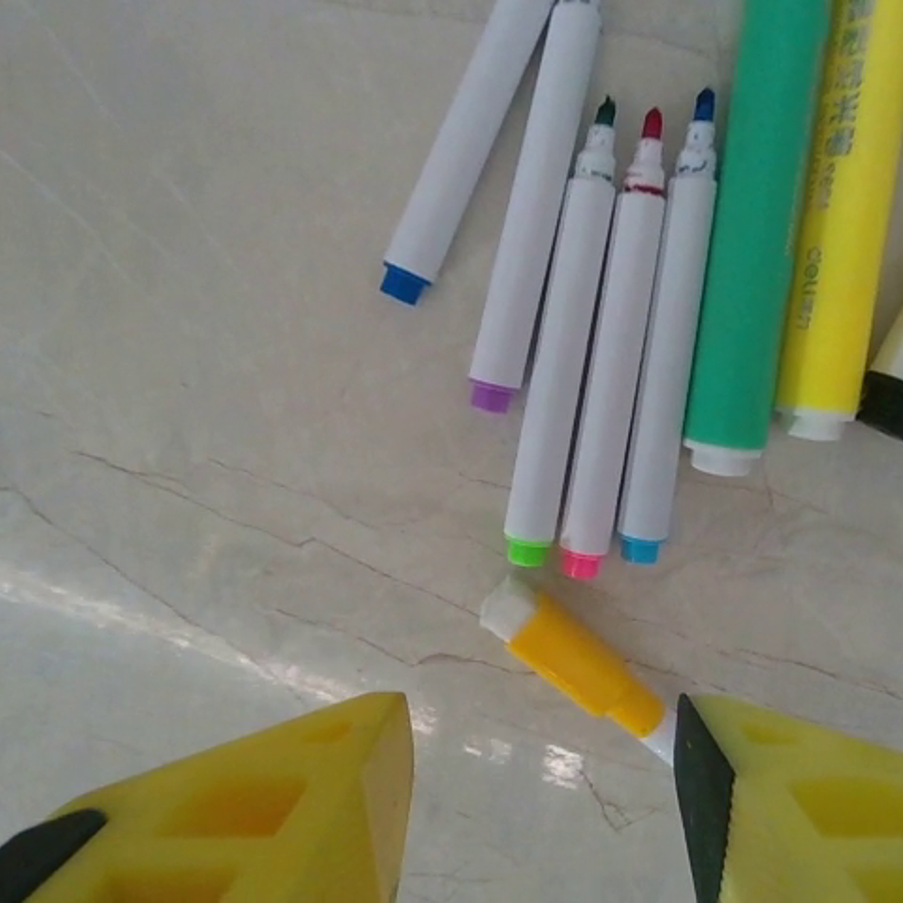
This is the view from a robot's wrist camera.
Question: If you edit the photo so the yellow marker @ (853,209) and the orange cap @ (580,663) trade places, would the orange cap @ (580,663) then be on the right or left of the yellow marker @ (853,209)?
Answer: right

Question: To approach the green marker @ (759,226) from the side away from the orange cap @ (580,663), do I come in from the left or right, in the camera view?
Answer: right

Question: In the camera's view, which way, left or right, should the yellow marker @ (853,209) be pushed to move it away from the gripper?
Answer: right

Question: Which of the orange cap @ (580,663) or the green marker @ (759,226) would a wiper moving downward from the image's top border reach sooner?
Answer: the green marker

